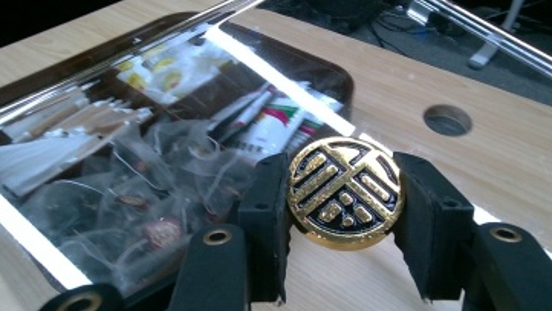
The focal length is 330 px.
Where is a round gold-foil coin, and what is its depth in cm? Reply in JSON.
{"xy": [344, 193], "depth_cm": 8.9}
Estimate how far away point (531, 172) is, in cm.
29.8
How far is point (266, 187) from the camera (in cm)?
8.1
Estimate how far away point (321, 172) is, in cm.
9.3
